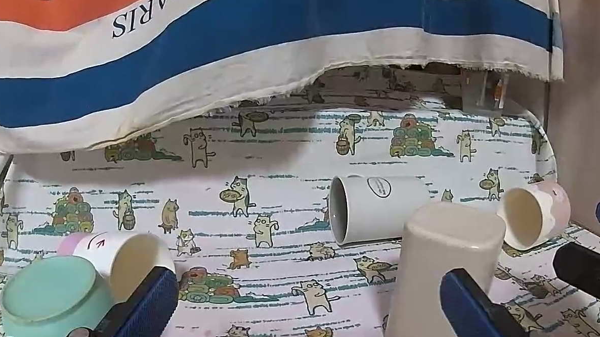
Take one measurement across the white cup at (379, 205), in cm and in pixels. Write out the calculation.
Actual span ~ 7.2 cm
Edges: (377, 177), (382, 239)
Span in the image = sqrt((382 - 377)**2 + (239 - 177)**2) = 62 px
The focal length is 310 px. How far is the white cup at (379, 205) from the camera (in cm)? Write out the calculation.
Distance from the camera = focal length * actual span / span in the image = 310 * 7.2 / 62 = 36.0 cm
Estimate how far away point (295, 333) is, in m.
0.224
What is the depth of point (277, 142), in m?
0.395
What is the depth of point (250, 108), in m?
0.398
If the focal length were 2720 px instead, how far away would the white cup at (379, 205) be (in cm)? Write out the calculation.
Distance from the camera = focal length * actual span / span in the image = 2720 * 7.2 / 62 = 315.9 cm
